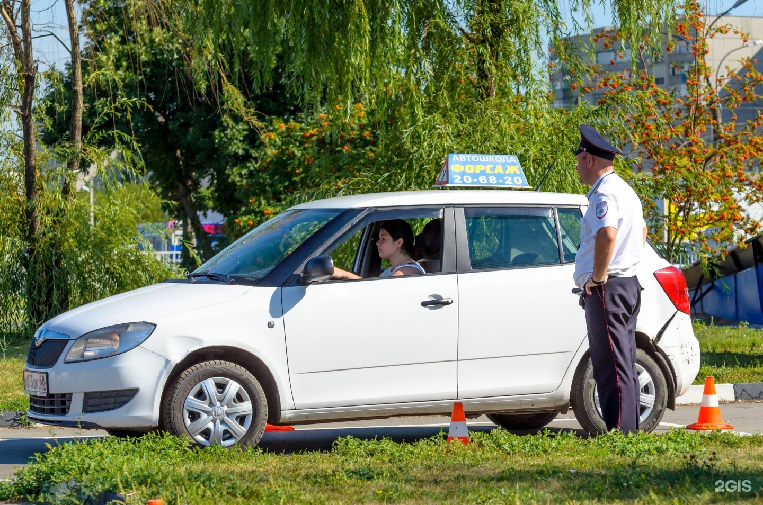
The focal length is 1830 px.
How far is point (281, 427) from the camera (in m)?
14.805
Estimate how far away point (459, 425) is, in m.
11.492
